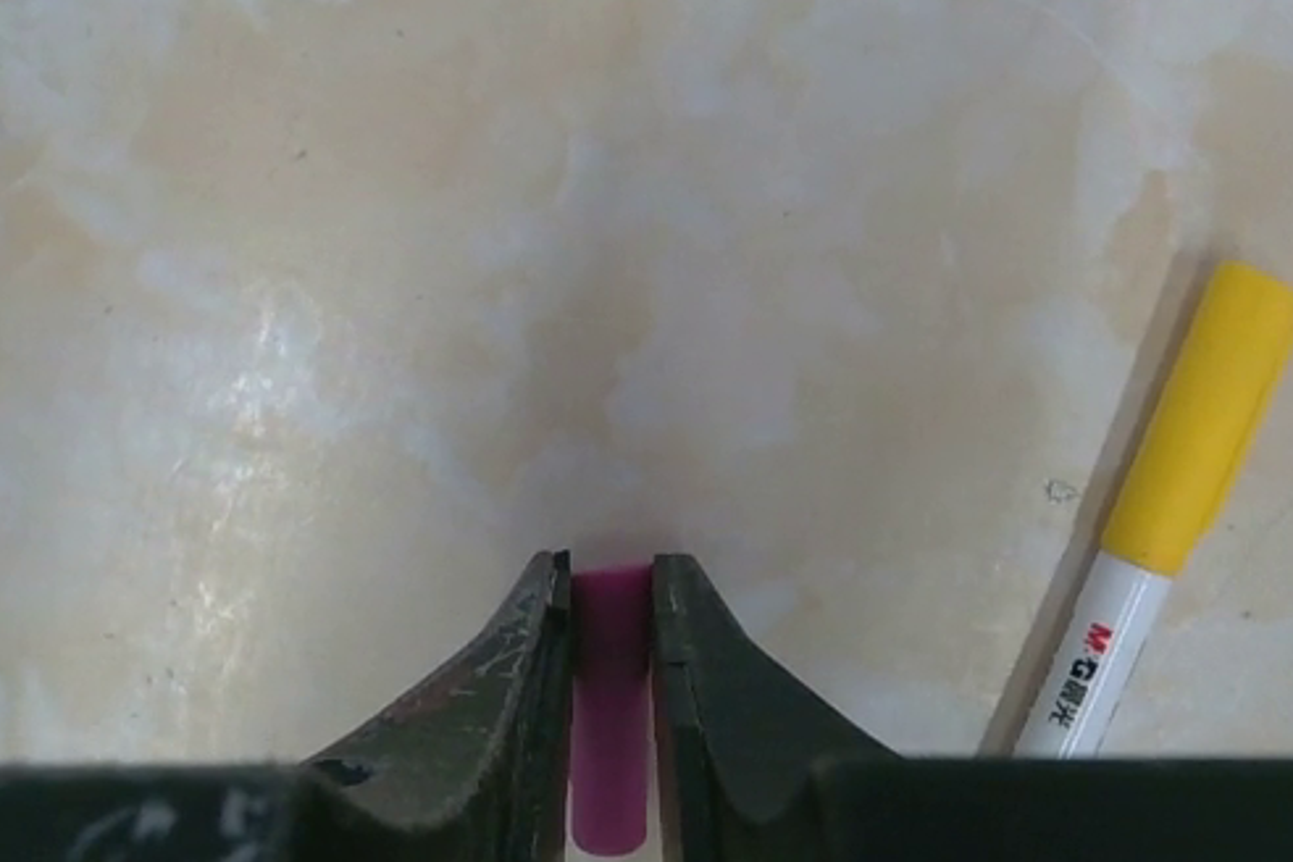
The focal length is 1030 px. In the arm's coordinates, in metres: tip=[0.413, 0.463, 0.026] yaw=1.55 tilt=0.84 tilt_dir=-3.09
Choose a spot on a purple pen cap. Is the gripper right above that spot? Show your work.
Purple pen cap: at (611, 713)
Where the gripper would land: (620, 571)
Error right in the image ≈ -0.001 m
Error up in the image ≈ -0.019 m
Image right, in the arm's axes = (cos(yaw), sin(yaw)) = (cos(1.55), sin(1.55)) = (0.021, 1.000)
Image up, in the arm's axes = (-sin(yaw), cos(yaw)) = (-1.000, 0.021)
Move = error right × image right + error up × image up = -0.001 × (0.021, 1.000) + (-0.019) × (-1.000, 0.021) = (0.019, -0.001) m
Target = tip + move = (0.413, 0.463) + (0.019, -0.001) = (0.432, 0.462) m
Length of the move = √(0.019² + (-0.001)²) = 0.019 m
Lined up (within 0.02 m)? 0.019 < 0.02, so yes
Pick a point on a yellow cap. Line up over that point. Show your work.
Yellow cap: at (1160, 500)
Where the gripper would land: (620, 571)
Error right in the image ≈ 0.074 m
Error up in the image ≈ 0.012 m
Image right, in the arm's axes = (cos(yaw), sin(yaw)) = (cos(1.55), sin(1.55)) = (0.021, 1.000)
Image up, in the arm's axes = (-sin(yaw), cos(yaw)) = (-1.000, 0.021)
Move = error right × image right + error up × image up = 0.074 × (0.021, 1.000) + 0.012 × (-1.000, 0.021) = (-0.010, 0.074) m
Target = tip + move = (0.413, 0.463) + (-0.010, 0.074) = (0.403, 0.537) m
Length of the move = √((-0.010)² + 0.074²) = 0.075 m
Already lined up (within 0.02 m)? 0.075 ≥ 0.02, so no
